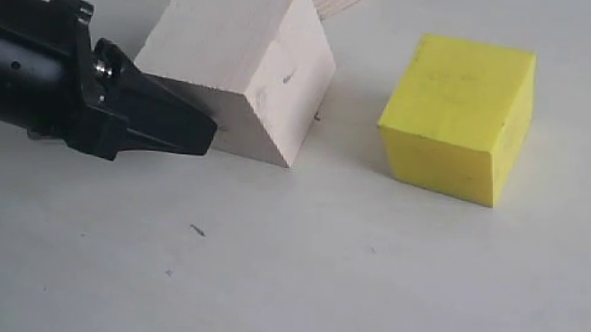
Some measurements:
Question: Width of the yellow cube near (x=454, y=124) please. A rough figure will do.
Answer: Roughly 3 in

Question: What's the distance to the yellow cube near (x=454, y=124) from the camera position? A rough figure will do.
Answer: Roughly 12 in

